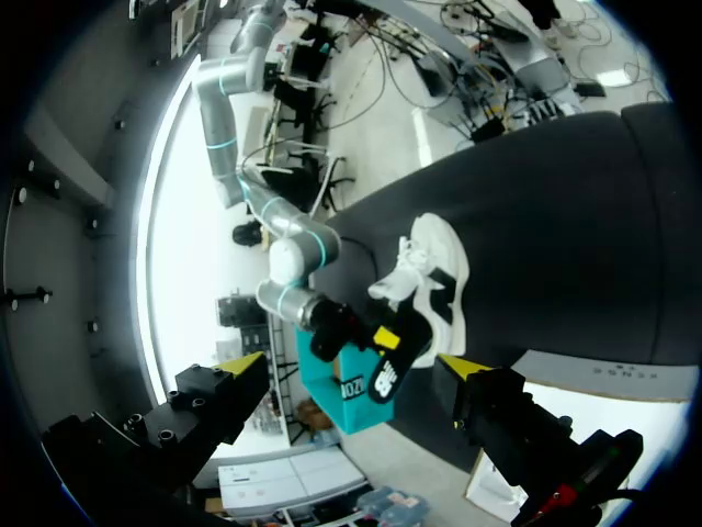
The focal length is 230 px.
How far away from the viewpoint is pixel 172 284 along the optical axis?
2479 millimetres

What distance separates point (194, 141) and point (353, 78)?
2525mm

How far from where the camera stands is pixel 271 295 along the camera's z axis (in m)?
0.518

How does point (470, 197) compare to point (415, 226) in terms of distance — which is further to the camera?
point (415, 226)

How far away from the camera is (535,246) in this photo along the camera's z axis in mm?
273

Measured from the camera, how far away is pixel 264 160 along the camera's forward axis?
3.038 meters

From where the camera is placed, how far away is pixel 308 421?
2.825 meters

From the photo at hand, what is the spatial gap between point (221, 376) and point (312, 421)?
11.458 ft

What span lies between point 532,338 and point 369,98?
2562mm

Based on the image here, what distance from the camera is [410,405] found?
0.521 m

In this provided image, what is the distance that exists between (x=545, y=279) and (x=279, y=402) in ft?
10.731

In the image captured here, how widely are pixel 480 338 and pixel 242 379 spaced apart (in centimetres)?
40.4

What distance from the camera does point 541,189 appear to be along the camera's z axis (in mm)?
253

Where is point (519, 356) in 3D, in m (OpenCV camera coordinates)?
(0.274, 0.142, 0.291)

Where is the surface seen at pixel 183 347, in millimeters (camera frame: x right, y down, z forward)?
(-2392, 1094, 2503)

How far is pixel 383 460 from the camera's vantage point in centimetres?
185.3

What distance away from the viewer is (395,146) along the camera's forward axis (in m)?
1.680

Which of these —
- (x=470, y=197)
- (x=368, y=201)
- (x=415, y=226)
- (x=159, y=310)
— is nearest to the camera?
(x=470, y=197)

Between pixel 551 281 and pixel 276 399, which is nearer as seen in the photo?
pixel 551 281

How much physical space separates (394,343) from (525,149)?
15.88 inches

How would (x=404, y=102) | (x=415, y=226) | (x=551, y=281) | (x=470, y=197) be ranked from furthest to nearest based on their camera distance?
(x=404, y=102) → (x=415, y=226) → (x=470, y=197) → (x=551, y=281)

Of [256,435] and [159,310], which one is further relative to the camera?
[256,435]

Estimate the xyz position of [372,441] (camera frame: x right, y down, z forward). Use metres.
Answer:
(0.214, 1.897, 2.044)
